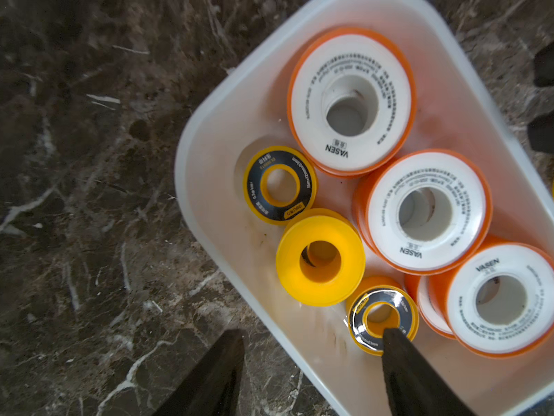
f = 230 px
forward gap from fingertips along the tool axis to the dark-faced spool @ (x=382, y=317) ... 7.0cm
the dark-faced spool @ (x=382, y=317) offset from gripper (L/R) ... Right: 5.8cm
